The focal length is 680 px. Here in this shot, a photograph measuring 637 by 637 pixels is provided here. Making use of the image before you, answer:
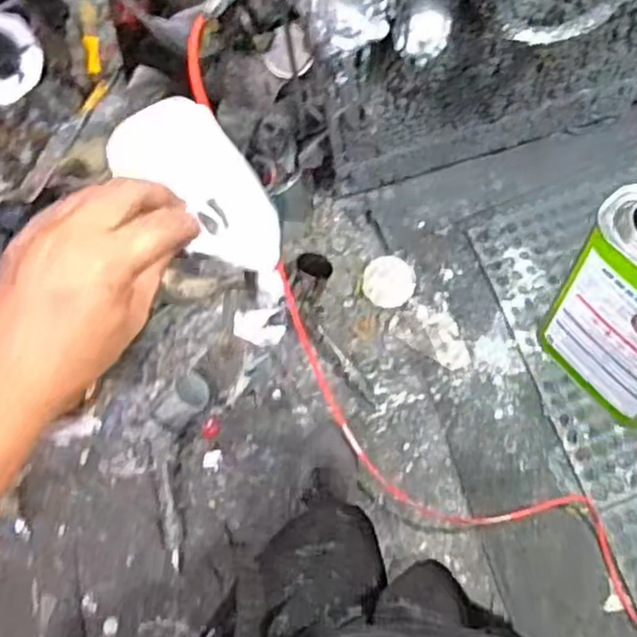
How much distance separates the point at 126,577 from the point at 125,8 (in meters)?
1.071

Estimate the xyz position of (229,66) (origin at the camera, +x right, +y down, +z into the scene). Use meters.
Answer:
(-0.171, -0.485, 1.250)

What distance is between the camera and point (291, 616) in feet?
1.976

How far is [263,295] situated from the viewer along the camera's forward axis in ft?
4.871

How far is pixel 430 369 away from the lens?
1.453 metres

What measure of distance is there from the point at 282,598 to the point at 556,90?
108.8 cm

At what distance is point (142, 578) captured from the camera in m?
1.426

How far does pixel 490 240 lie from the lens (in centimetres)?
149.0

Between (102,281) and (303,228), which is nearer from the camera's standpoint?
(102,281)

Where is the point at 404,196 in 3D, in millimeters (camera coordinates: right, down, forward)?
(201, -287, 1530)

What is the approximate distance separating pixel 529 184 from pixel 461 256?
238 mm

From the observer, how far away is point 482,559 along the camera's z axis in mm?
1344

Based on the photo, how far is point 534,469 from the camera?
1381 millimetres

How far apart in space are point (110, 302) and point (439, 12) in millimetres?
487

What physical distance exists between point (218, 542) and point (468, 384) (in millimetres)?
566

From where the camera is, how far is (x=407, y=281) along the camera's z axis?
1507mm

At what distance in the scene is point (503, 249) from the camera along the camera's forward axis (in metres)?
1.484

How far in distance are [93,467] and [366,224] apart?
2.437 feet

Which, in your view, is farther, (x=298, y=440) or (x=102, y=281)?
(x=298, y=440)

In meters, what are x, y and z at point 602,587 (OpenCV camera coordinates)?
(0.521, 0.474, 1.303)
